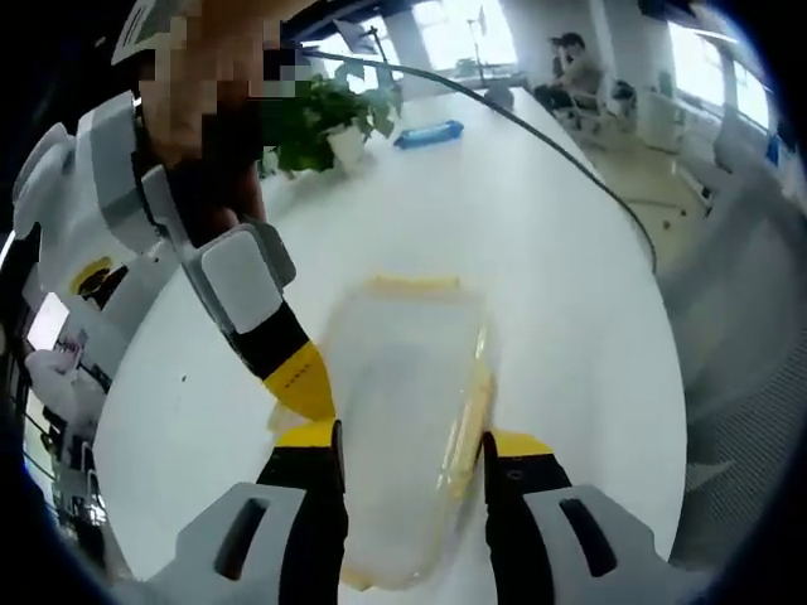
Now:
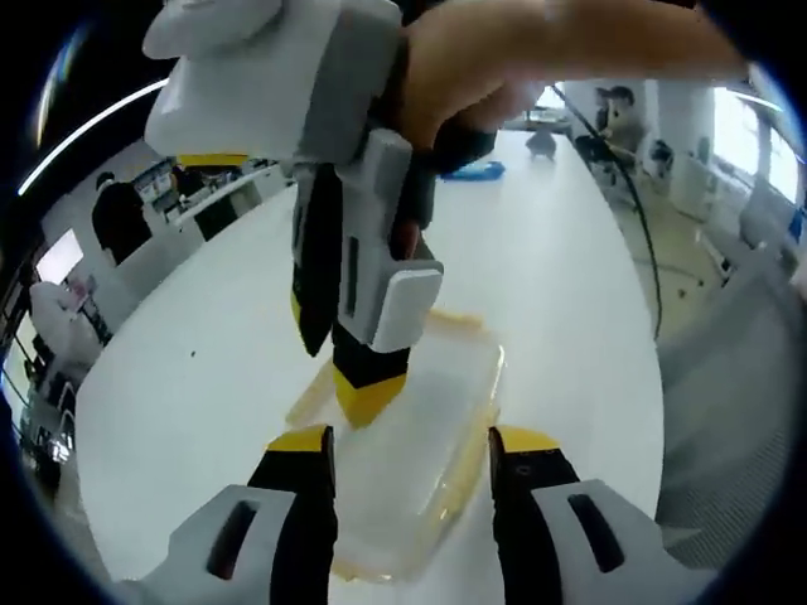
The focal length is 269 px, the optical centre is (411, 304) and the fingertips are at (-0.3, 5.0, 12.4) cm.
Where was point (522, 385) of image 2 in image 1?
[513, 341]
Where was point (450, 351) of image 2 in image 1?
[432, 316]
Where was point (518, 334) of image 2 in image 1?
[501, 290]
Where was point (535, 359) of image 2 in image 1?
[523, 311]
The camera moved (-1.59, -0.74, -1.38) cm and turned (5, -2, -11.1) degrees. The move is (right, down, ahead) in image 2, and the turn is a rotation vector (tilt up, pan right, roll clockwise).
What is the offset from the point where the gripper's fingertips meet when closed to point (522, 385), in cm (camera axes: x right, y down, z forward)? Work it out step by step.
Same point in image 1: (513, 341)
Lens distortion: small
Corrected for the turn = (513, 341) rotated by (-5, 2, 11.1) degrees = (514, 386)
Disparity in x = 514 − 522 = -8 px, too small to triangulate
Estimated depth ≈ 21.5 cm
Right of the camera ≈ 9.8 cm
Down from the camera ≈ 7.1 cm
Offset = (right, down, depth) − fingertips = (9.8, 7.1, 21.5) − (-0.3, 5.0, 12.4) = (10.1, 2.1, 9.1) cm
Is that point where the fingertips would close? no
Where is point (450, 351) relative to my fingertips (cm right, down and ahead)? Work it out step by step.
Same point in image 1: (432, 316)
Lens distortion: too large to triangulate
Estimated depth ≈ 25.8 cm
Right of the camera ≈ 3.9 cm
Down from the camera ≈ 4.6 cm
Offset = (right, down, depth) − fingertips = (3.9, 4.6, 25.8) − (-0.3, 5.0, 12.4) = (4.2, -0.4, 13.4) cm
Is that point where the fingertips would close? no
